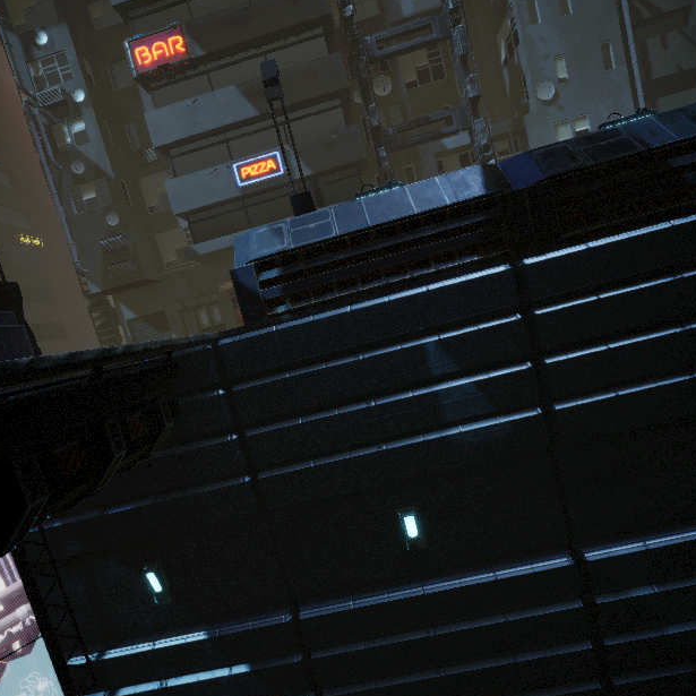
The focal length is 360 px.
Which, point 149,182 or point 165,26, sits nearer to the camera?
point 165,26

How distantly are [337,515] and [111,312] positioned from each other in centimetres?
1923

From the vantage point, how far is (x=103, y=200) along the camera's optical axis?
715 inches

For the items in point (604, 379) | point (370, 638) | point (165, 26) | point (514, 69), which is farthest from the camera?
point (514, 69)

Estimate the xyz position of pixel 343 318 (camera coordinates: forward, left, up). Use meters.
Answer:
(6.94, 0.08, 0.56)

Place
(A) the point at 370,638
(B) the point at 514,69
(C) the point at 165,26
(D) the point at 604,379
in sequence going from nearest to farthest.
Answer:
(D) the point at 604,379, (A) the point at 370,638, (C) the point at 165,26, (B) the point at 514,69

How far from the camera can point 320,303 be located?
8164mm

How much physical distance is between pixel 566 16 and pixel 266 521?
994 inches

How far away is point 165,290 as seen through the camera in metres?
19.8

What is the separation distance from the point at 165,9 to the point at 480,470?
22.0m

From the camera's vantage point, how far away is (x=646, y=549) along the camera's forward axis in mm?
7119

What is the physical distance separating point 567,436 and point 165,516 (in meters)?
8.25

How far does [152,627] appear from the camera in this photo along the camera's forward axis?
8021 millimetres

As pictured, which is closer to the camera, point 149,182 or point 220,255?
point 220,255

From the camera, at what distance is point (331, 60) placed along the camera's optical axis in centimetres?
1550

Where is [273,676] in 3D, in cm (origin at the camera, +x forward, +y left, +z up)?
(777, 161, -710)

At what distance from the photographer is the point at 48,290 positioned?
94.9 feet

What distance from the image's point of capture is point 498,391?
695 centimetres

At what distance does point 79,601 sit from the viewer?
8039mm

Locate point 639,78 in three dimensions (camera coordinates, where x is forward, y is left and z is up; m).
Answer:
(17.83, -14.28, 13.16)

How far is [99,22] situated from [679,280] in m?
27.3

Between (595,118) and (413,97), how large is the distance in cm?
913
